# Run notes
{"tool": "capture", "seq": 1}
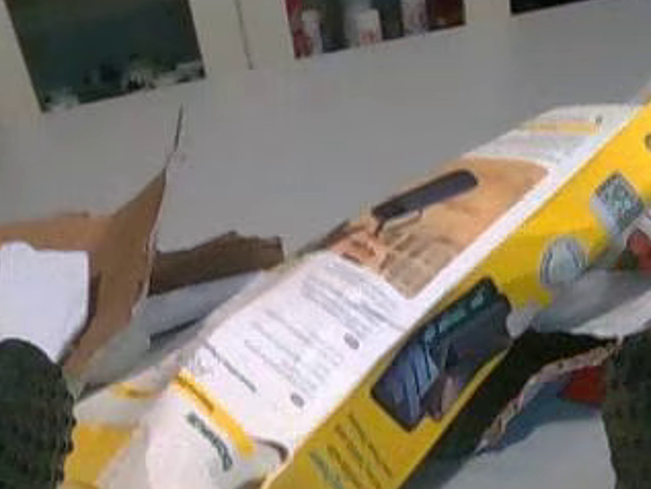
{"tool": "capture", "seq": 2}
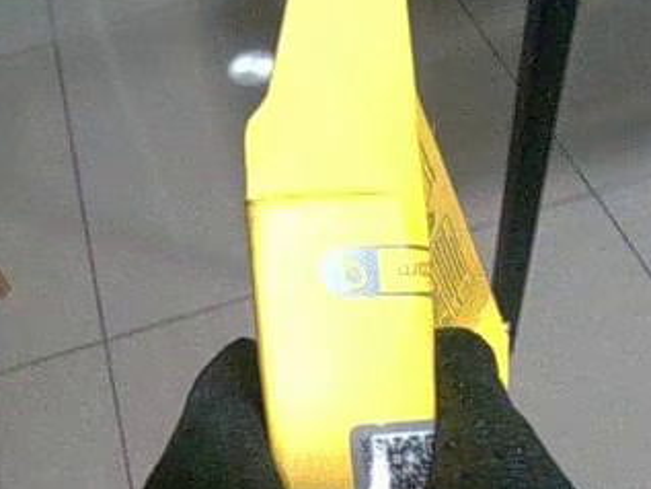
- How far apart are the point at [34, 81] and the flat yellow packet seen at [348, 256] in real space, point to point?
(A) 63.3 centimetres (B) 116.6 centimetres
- B
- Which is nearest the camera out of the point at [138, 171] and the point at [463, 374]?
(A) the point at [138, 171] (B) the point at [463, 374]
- B
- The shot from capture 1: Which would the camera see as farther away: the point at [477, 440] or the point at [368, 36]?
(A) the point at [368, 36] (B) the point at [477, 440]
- A
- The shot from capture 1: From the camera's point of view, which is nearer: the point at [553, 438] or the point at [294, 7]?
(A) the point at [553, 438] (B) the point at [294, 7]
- A
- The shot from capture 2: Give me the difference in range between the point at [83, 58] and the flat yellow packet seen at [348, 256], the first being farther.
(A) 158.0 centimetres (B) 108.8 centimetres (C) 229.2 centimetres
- B
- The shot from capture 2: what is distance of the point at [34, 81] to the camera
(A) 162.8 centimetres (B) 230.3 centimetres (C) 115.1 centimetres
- C
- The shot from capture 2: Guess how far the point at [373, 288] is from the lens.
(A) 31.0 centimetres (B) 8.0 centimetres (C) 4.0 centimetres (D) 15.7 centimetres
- B
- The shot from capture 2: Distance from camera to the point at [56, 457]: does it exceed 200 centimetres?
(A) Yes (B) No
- B
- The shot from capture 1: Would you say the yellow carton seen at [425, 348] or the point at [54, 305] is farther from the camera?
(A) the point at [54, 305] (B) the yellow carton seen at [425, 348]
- A
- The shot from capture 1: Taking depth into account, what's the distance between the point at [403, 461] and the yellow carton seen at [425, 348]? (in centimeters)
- 3.0 centimetres
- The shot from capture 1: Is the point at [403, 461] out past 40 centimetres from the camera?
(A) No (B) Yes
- A
